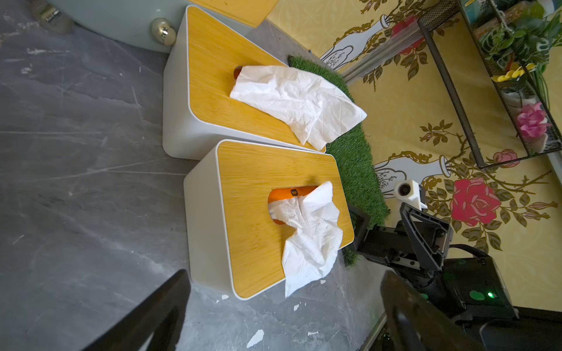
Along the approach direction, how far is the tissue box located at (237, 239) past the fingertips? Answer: 0.058 metres.
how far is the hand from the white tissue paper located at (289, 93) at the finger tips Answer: 0.176 metres.
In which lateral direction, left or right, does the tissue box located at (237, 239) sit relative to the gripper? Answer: Left.
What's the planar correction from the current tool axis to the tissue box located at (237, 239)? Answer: Left: 0.037 metres; down: 0.033 metres.
